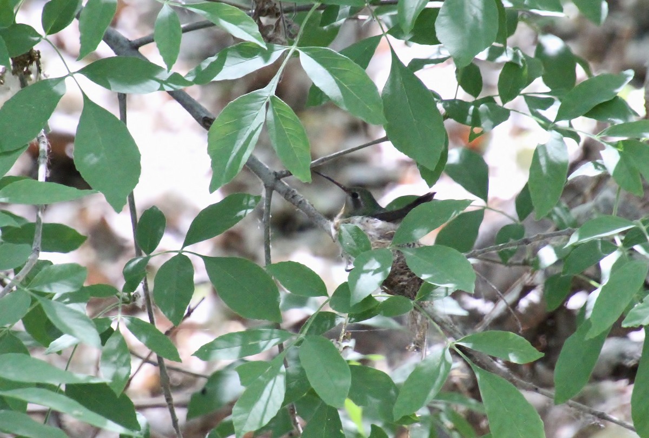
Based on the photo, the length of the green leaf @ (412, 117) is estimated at 6 cm.
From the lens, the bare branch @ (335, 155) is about 60 cm away.
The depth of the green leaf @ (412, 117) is 49 cm.
